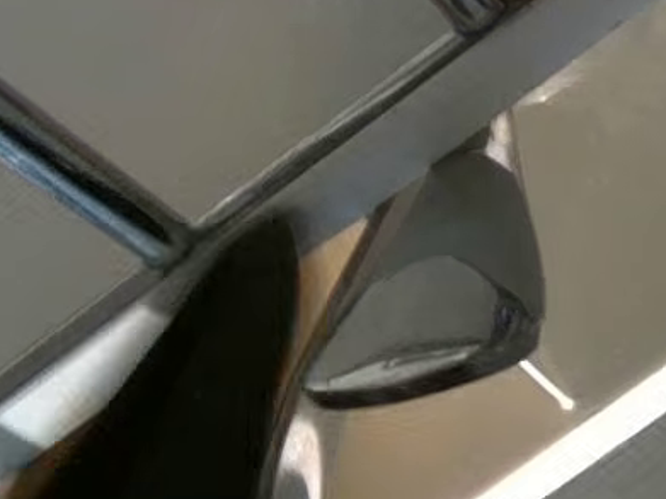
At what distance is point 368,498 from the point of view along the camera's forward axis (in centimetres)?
18.2

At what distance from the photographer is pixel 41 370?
0.139 meters

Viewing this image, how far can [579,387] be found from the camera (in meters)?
0.164

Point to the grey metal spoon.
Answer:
(430, 310)

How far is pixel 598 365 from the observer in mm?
164

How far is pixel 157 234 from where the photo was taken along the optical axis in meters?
0.130

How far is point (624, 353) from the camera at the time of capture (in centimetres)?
16.2
